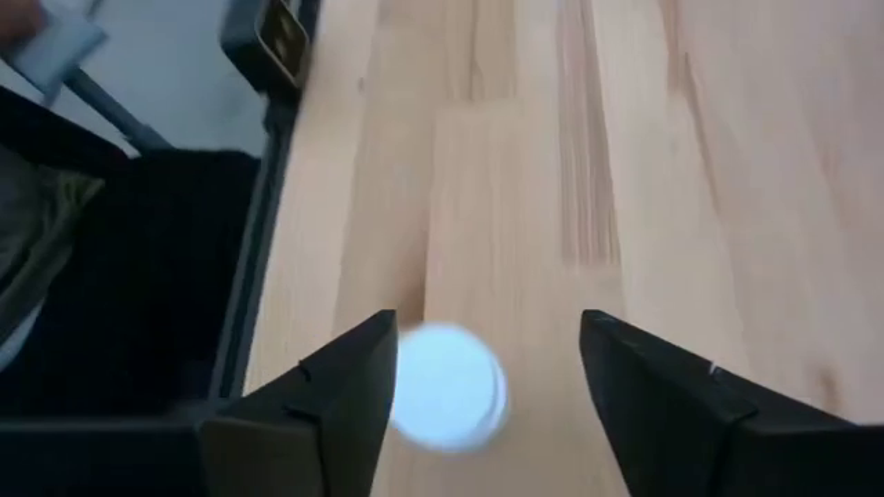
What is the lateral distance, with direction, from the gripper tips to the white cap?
Something like 0.009 m to the left.
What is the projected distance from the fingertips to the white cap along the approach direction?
Still 0.020 m.
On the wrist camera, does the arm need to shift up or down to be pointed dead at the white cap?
Shift down, then it points at the white cap.
